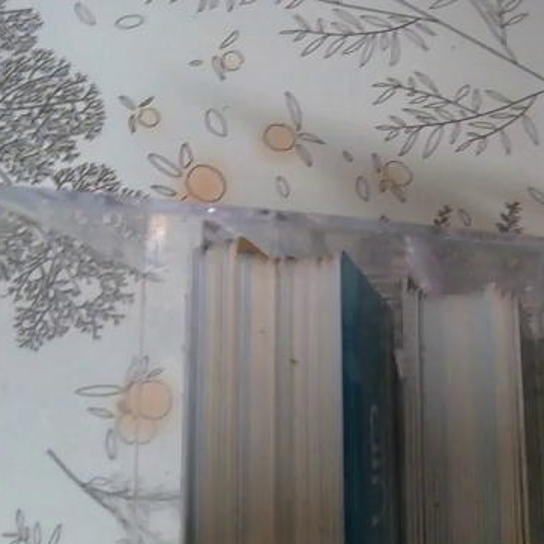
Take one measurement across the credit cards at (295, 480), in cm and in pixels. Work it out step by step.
Real size ~ 3.2 cm
Edges: (188, 480), (397, 480)
Size in the image = 397 - 188 = 209 px
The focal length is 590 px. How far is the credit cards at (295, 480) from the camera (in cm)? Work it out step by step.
Depth = focal length * real size / size in the image = 590 * 3.2 / 209 = 9.0 cm
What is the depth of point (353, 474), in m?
0.085
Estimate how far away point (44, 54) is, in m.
0.159
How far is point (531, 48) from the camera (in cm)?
17.3
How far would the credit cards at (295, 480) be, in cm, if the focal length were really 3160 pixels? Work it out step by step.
Depth = focal length * real size / size in the image = 3160 * 3.2 / 209 = 48.4 cm
